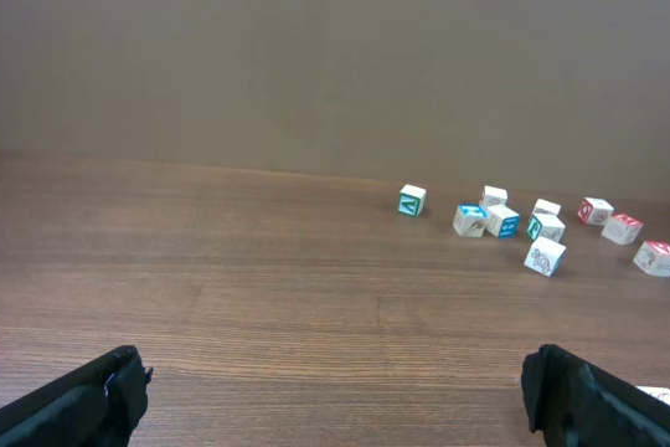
### Imagine arms parked at each side of the frame. Which arm, right or left, would need to stretch more to reach the pale wooden cube at column 545, row 255?
left

### Does a leftward nudge carry the green-faced bird cube at column 470, row 217 toward the centre or away from the centre of the image?
toward the centre

### To set a cup down right next to the pale wooden cube at column 545, row 255, which side of the image should it go on, right or left?
right

